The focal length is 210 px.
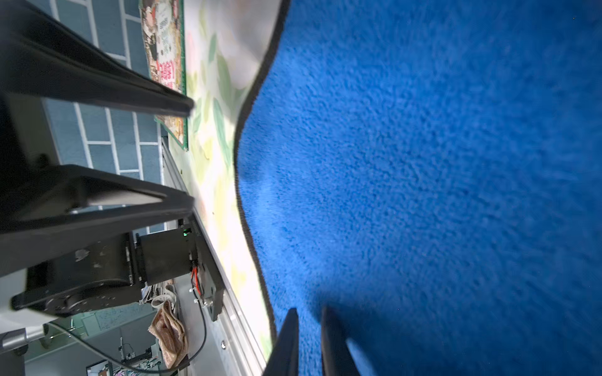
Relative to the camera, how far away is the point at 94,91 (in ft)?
0.260

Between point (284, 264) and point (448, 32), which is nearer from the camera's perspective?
point (448, 32)

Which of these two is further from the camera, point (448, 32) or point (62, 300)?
point (62, 300)

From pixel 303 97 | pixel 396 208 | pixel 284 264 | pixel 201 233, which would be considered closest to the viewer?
pixel 396 208

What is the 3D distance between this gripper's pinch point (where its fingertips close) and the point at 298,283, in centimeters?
2.3

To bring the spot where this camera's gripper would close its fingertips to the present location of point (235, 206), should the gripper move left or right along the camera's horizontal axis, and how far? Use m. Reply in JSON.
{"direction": "left", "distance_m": 0.060}

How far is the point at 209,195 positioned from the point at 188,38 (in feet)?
0.531

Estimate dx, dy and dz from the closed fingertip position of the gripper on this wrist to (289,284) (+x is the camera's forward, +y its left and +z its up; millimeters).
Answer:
(28, 9, 2)

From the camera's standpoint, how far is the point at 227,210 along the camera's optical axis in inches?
7.86

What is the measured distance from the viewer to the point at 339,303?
95 millimetres

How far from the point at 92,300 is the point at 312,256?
0.257 meters

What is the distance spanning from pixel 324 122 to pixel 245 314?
0.600 ft

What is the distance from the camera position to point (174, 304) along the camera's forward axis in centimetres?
56.5

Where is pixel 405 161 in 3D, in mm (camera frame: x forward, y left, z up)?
(64, -31, 9)

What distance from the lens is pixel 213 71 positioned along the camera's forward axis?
0.606ft

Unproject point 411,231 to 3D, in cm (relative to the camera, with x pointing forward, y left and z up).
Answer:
(6.8, -3.4, -1.1)

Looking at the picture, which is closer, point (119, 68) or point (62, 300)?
point (119, 68)

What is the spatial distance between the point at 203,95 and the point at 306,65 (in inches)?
6.76

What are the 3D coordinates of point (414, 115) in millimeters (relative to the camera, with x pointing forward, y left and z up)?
(61, -32, 21)

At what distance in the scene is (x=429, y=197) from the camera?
62 mm

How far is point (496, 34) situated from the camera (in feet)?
0.158

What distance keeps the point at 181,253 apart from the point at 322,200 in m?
0.257

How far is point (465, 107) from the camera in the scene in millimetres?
53

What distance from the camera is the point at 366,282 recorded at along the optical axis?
0.084 m

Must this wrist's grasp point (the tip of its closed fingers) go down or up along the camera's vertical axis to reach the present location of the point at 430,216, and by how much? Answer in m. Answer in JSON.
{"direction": "up", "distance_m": 0.045}

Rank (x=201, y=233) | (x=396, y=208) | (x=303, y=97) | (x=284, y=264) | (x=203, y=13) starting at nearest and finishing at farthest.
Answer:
(x=396, y=208) → (x=303, y=97) → (x=284, y=264) → (x=203, y=13) → (x=201, y=233)

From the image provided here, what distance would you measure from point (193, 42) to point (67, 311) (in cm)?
28.5
